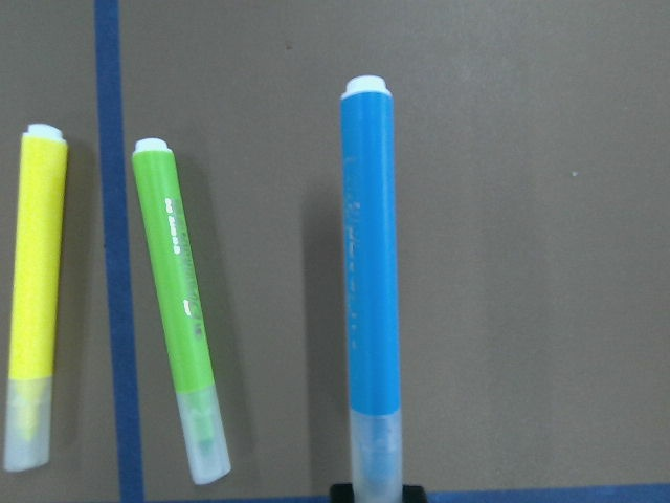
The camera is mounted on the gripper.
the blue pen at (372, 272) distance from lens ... 5.5 inches
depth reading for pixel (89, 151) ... 7.7 inches
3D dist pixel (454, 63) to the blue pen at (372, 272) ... 4.2 inches
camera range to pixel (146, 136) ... 7.7 inches
